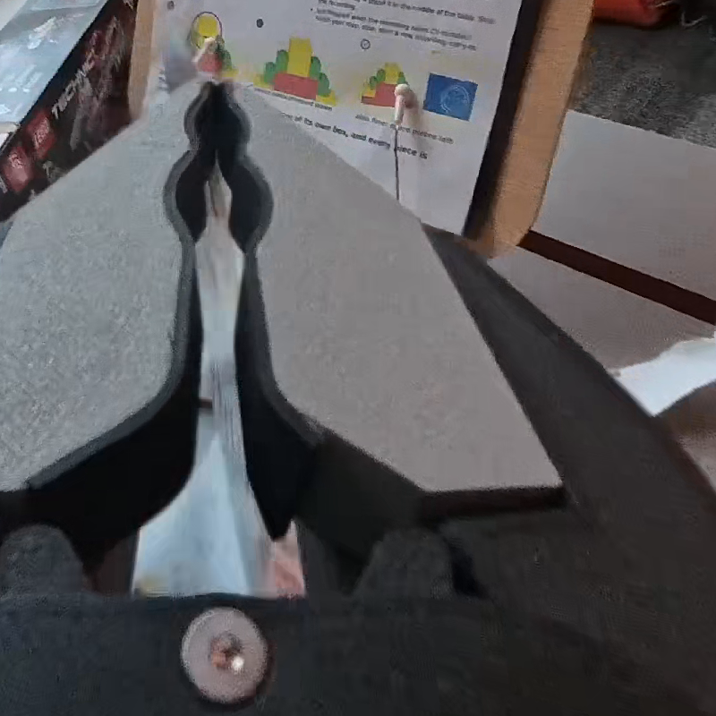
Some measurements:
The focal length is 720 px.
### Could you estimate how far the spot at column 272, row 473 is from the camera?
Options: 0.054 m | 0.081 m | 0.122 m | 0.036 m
0.081 m

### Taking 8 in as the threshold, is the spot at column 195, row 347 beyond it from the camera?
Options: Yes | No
No

